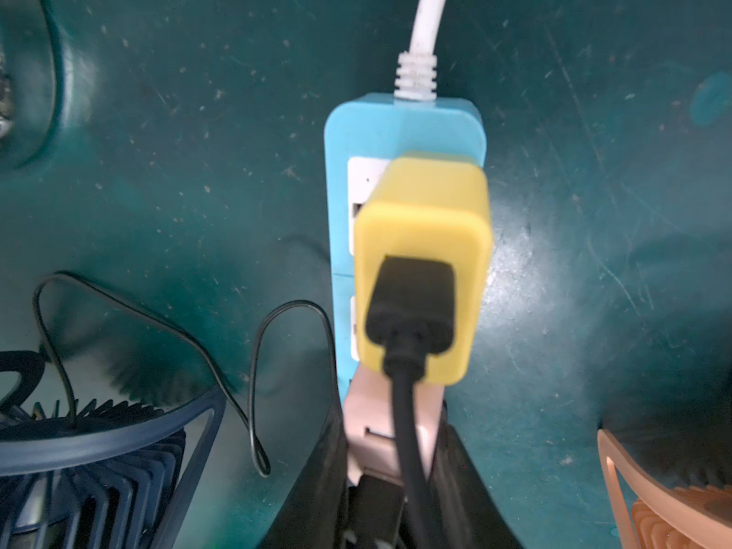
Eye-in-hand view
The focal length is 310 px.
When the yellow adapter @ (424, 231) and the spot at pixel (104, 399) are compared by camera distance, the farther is the spot at pixel (104, 399).
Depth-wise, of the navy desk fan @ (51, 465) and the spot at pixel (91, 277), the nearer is the navy desk fan @ (51, 465).
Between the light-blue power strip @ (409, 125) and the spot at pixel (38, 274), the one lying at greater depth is the spot at pixel (38, 274).
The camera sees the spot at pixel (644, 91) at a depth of 10.1 cm.
